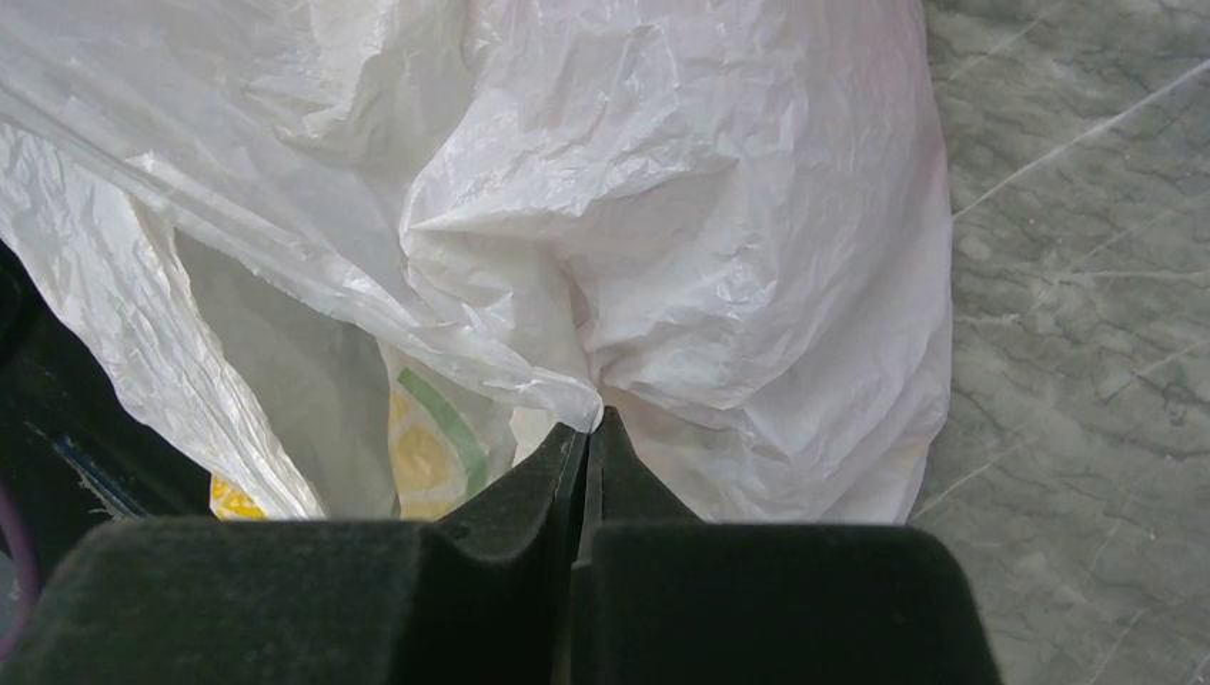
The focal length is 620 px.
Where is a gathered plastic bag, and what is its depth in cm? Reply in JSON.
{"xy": [628, 163], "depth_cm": 12.3}
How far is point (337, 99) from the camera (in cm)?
14.3
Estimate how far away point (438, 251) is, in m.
0.123
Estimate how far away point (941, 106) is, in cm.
20.7
